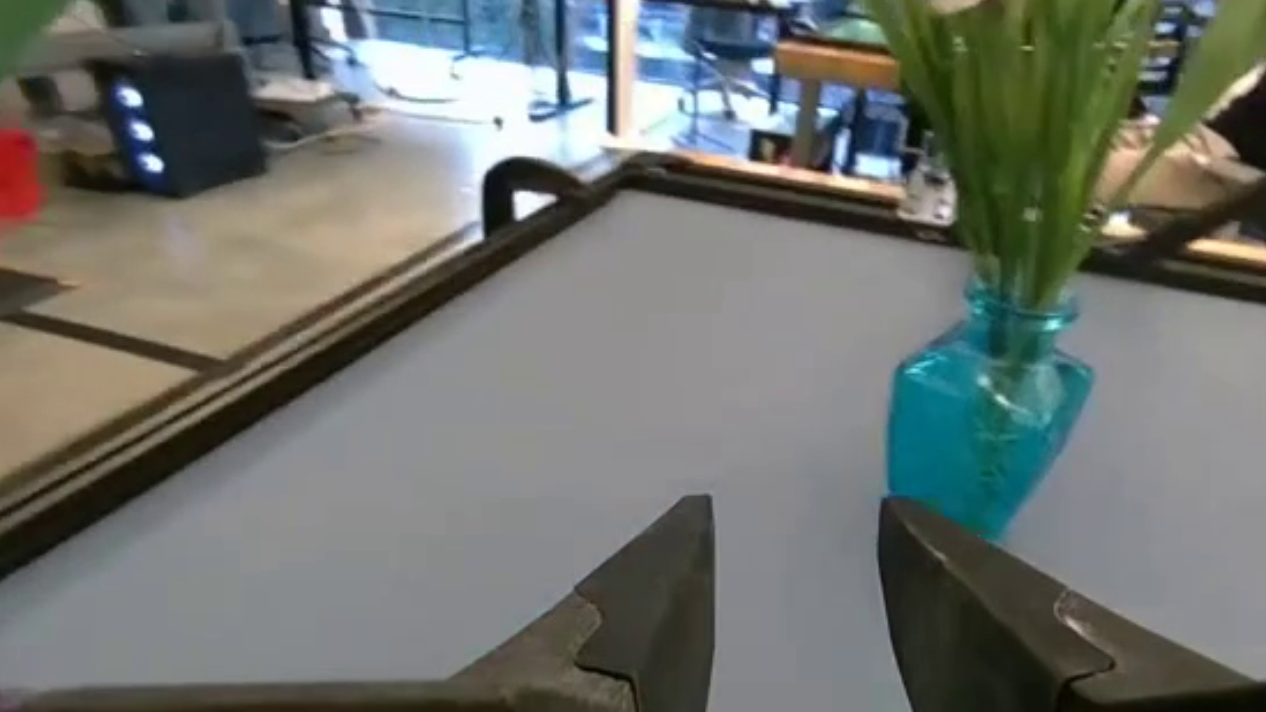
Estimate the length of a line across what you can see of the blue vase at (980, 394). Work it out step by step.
Real span ≈ 7.6 cm
Edge pixels: (904, 359), (1067, 434)
Span in the image = √((1067 - 904)² + (434 - 359)²) = 179 px
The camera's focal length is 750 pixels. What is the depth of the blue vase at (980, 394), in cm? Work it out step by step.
Depth = focal length × real span / span in the image = 750 × 7.6 / 179 = 31.8 cm
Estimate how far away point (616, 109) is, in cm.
404.8
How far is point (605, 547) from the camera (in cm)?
34.3
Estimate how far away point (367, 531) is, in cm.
33.8
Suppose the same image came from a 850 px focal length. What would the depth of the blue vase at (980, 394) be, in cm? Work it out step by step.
Depth = focal length × real span / span in the image = 850 × 7.6 / 179 = 36.1 cm
